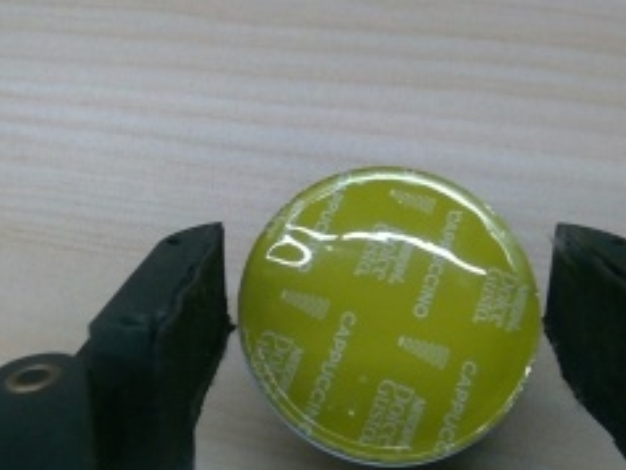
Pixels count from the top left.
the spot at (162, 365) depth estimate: 68 mm
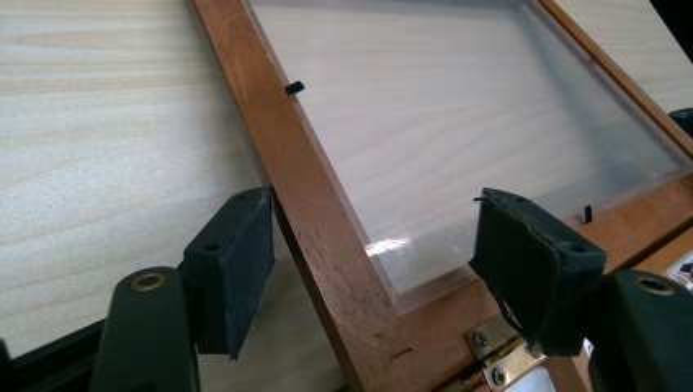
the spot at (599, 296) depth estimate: 66 mm
